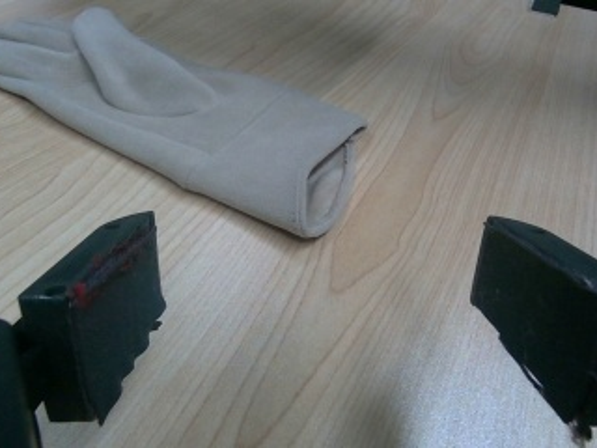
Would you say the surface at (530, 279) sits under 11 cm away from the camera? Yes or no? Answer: yes
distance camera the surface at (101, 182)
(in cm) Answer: 17.2 cm.
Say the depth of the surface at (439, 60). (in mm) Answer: It's roughly 271 mm from the lens.
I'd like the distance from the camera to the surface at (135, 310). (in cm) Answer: Estimated at 8.3 cm.
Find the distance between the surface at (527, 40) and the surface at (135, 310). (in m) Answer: Roughly 0.334 m in a straight line.
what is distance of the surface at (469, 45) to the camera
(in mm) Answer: Approximately 288 mm.
